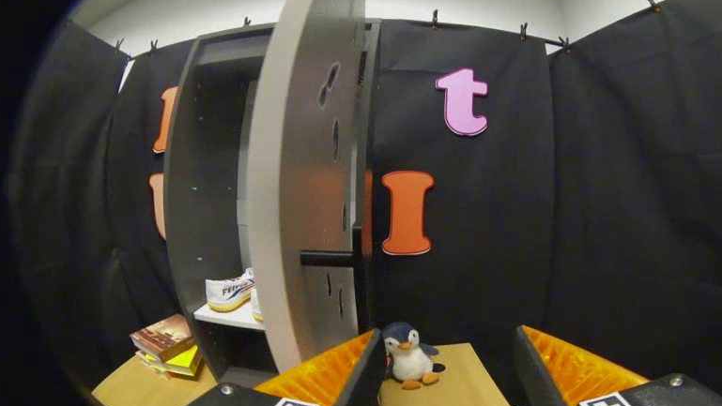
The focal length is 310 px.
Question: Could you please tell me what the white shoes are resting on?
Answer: The white shoes are resting on a shelf inside the open cabinet.

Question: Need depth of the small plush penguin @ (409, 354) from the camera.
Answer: 68.7 centimetres

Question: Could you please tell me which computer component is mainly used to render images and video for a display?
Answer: The graphics processing unit (GPU)

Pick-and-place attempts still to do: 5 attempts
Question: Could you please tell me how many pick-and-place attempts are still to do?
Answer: There are 5 attempts still to do.

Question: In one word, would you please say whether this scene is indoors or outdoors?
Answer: Indoors

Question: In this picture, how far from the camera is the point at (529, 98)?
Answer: 91.6 centimetres

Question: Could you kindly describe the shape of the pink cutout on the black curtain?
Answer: A lowercase letter t

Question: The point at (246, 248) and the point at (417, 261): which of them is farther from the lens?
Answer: the point at (417, 261)

